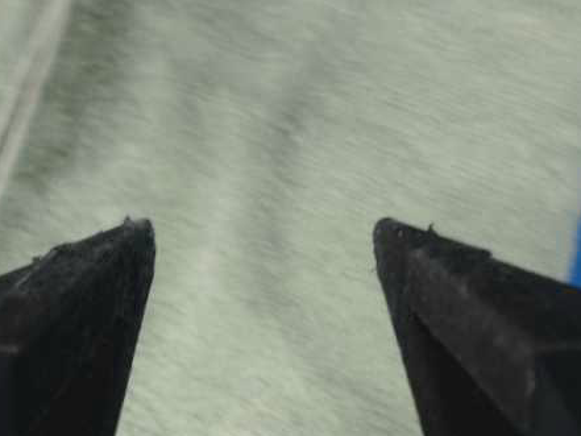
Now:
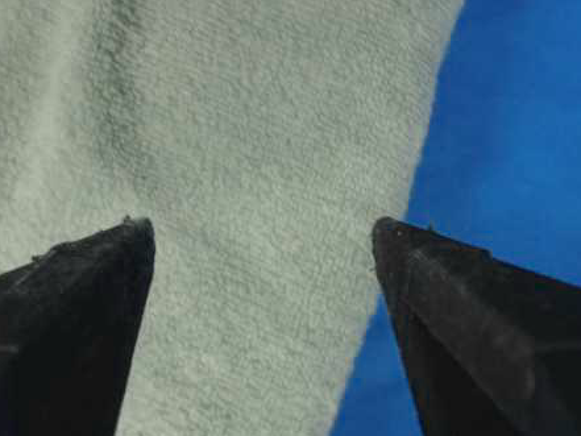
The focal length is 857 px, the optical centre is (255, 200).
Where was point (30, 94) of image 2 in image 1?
[187, 244]
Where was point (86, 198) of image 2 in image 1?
[239, 346]
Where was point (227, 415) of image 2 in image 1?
out of view
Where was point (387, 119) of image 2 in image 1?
hidden
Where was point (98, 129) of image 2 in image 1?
[252, 281]
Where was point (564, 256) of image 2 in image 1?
out of view
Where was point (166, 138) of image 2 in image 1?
[318, 291]
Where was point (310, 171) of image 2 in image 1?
hidden
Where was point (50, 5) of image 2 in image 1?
[207, 160]
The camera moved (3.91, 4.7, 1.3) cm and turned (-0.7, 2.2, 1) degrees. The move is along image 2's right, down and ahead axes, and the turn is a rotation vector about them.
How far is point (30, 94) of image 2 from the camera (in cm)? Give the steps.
Same point in image 1: (187, 244)
Lens distortion: small
Without the rotation = (187, 244) rotated by (0.7, -2.2, -1) degrees = (155, 235)
Parallax in y = 235 − 94 = 141 px
Pixels from centre = 235 − 200 = 35 px
Depth = (focal length × move down − pixels from centre × move ahead) / parallax = (857 × 4.7 − 35 × 1.3) / 141 = (4027.9 − 45.5) / 141 = 3982.4 / 141 = 28.2 cm
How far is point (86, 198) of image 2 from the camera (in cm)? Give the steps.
Same point in image 1: (239, 346)
Lens distortion: small
Without the rotation = (239, 346) rotated by (0.7, -2.2, -1) degrees = (209, 336)
Parallax in y = 336 − 198 = 138 px
Pixels from centre = 336 − 200 = 136 px
Depth = (focal length × move down − pixels from centre × move ahead) / parallax = (857 × 4.7 − 136 × 1.3) / 138 = (4027.9 − 176.8) / 138 = 3851.1 / 138 = 27.9 cm
